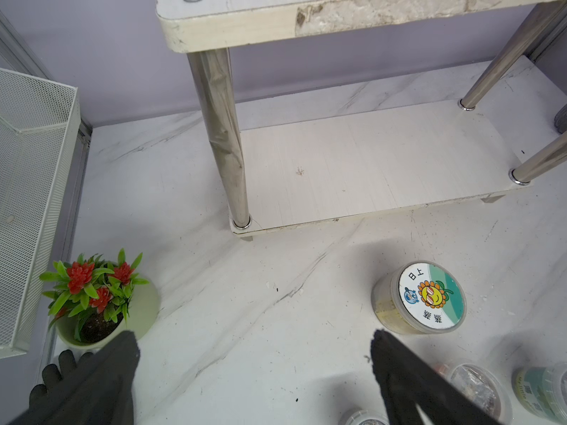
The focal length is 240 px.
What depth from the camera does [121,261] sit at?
0.29m

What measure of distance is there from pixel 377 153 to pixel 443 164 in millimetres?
109

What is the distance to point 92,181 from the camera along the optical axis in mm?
463

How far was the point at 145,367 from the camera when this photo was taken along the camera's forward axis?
33.7 cm

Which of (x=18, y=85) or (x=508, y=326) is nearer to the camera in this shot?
(x=18, y=85)

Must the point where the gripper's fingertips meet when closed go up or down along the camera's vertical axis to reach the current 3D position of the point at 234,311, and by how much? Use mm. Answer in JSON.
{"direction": "down", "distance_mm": 100}

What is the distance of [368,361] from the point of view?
365 millimetres

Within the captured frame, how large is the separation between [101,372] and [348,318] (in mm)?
371

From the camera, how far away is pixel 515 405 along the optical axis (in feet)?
1.18

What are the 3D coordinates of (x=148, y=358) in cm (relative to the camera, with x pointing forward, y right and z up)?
(34.2, -20.4, -20.6)

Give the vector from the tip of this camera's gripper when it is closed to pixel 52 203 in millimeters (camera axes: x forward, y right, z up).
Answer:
(149, -254, 59)

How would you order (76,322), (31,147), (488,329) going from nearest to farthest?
(76,322) → (31,147) → (488,329)

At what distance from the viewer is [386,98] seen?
1.971 feet

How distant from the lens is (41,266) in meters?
0.22

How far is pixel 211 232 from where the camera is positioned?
0.43m

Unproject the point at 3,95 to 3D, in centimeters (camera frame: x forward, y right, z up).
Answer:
(28.9, -39.2, 15.4)

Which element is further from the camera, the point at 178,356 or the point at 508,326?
the point at 508,326

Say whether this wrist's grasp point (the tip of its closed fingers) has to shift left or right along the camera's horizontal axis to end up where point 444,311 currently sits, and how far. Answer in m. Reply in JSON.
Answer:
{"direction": "right", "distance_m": 0.205}

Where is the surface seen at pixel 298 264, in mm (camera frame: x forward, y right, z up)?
(418, 23, -84)

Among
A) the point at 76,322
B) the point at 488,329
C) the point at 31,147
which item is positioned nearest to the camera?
the point at 76,322

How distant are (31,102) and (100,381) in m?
0.44

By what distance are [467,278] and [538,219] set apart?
0.612 ft

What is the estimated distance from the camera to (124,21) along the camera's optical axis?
40.7 cm

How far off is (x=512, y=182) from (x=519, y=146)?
186mm

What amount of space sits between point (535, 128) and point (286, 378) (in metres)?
0.70

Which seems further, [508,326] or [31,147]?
[508,326]

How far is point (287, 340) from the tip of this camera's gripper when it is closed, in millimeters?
303
